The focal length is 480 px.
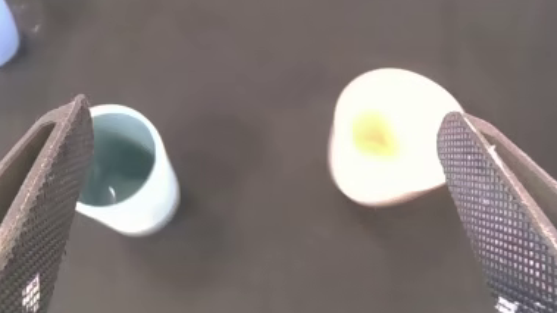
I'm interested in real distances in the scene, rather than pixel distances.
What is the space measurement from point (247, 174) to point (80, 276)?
0.16 meters

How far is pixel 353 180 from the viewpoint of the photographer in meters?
0.35

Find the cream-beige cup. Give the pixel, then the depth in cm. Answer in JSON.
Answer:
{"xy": [390, 138], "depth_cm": 38.3}

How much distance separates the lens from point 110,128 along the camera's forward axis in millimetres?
328

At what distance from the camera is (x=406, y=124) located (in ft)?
1.19

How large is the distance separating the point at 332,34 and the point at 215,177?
0.578ft

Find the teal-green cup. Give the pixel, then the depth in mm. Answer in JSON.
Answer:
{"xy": [122, 172], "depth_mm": 391}

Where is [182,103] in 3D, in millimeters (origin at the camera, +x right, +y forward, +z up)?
(-86, 421, 47)

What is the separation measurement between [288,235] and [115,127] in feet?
0.53

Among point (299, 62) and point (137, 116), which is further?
point (299, 62)

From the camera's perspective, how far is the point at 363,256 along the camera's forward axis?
1.286 ft

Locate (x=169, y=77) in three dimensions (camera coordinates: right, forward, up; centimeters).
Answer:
(-10.0, 42.7, 7.3)

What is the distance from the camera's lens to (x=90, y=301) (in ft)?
1.19

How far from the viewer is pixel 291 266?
38.5 cm

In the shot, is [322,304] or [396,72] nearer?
[396,72]

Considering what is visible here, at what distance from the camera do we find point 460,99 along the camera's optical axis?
44.4cm

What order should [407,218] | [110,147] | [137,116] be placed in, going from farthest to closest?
[407,218] → [110,147] → [137,116]

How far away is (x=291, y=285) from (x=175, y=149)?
0.488ft

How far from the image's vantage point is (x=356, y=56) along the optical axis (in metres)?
0.45
